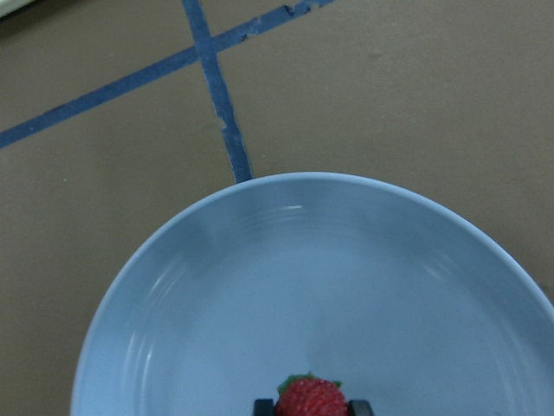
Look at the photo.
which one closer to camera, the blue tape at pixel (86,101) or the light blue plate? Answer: The light blue plate is nearer.
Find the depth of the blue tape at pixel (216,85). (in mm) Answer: I'd say 208 millimetres.
